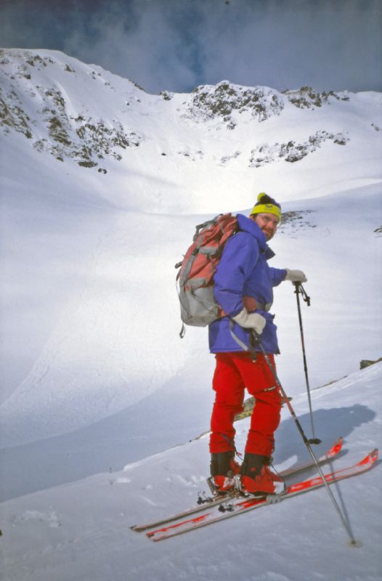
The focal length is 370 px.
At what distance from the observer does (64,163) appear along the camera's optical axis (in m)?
64.6

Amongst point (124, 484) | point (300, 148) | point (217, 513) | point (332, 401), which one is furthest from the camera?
point (300, 148)

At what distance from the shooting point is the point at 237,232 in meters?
2.78

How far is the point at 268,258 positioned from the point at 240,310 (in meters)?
0.82

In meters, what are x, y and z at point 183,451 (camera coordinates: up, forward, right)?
(-1.85, 4.24, -0.09)

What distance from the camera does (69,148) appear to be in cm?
7000

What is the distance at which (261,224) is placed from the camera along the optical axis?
3.19 metres

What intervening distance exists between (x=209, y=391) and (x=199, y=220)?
2015 centimetres

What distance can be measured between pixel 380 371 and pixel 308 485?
3.69 m

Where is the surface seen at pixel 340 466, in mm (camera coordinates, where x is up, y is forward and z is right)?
(-1454, 3053, 1232)

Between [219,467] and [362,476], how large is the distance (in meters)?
1.05

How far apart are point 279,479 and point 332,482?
15.7 inches

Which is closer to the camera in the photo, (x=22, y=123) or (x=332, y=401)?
(x=332, y=401)

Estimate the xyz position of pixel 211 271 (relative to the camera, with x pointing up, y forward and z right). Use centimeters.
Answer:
(14, 274, 15)

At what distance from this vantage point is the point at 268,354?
2.92 metres

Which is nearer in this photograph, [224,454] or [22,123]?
[224,454]

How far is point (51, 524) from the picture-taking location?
2.76m

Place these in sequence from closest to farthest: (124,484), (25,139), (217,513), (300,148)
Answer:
(217,513) → (124,484) → (25,139) → (300,148)

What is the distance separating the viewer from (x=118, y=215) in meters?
32.2

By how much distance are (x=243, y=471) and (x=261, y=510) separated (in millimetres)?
309

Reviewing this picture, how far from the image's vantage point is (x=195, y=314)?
110 inches

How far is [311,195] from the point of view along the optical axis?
56.1m

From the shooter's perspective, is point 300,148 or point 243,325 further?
point 300,148
